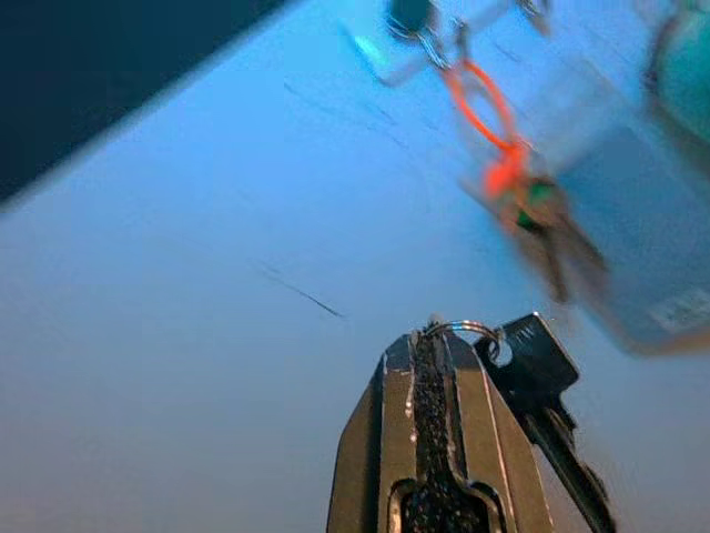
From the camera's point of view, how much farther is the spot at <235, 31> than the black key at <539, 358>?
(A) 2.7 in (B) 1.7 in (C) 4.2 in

C

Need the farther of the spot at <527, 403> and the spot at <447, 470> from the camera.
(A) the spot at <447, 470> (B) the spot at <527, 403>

B

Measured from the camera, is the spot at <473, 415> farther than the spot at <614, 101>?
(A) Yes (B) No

B

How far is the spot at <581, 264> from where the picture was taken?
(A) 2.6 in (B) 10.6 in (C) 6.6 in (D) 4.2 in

C

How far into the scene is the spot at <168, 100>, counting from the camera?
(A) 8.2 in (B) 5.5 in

A

